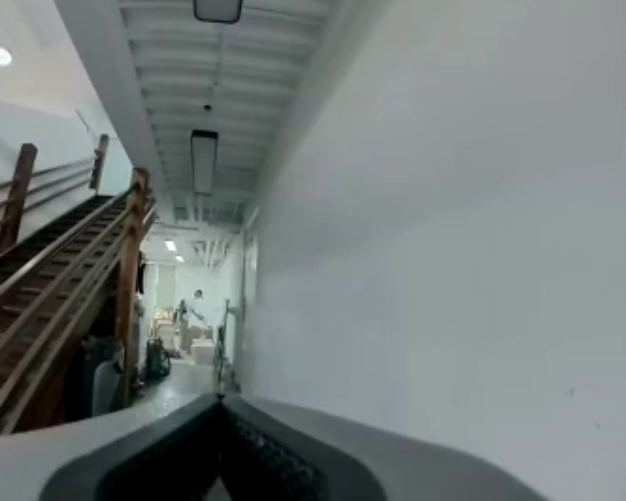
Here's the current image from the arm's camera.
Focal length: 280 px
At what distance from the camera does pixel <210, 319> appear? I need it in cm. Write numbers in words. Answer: Three hundred sixty-seven centimetres.
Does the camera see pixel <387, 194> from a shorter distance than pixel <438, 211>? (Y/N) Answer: N.
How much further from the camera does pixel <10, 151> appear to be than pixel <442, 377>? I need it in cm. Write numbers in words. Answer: One hundred twenty-two centimetres.
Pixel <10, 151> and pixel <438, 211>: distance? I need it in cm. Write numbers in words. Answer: Three hundred eighty-one centimetres.
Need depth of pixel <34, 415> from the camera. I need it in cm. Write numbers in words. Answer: Eighty-six centimetres.
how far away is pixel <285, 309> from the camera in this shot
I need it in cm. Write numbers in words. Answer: One hundred seventy-nine centimetres.
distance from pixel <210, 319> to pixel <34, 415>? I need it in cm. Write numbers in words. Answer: Two hundred eighty-one centimetres.
